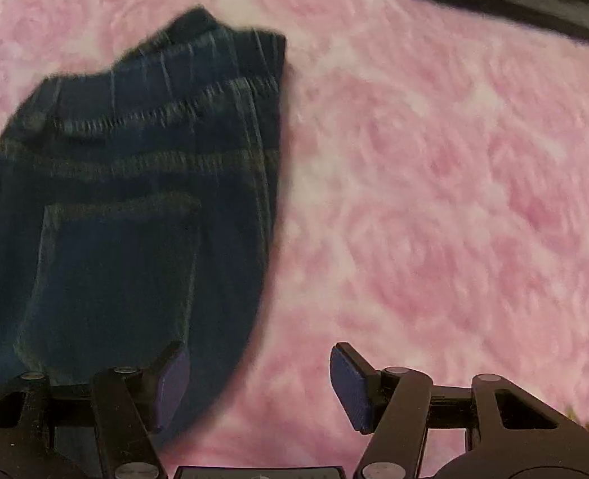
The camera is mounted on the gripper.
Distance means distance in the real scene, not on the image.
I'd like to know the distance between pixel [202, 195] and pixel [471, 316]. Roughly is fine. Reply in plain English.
The distance of pixel [202, 195] from pixel [471, 316] is about 23 cm.
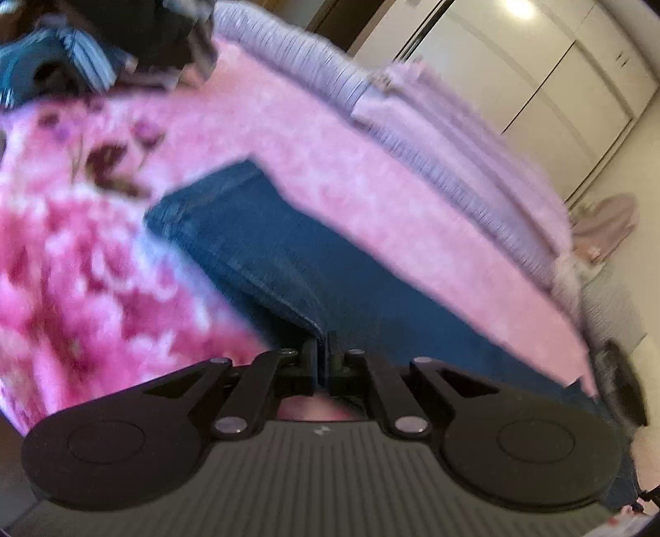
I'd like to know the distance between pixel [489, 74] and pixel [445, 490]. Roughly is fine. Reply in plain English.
The distance of pixel [489, 74] from pixel [445, 490] is about 241 cm.
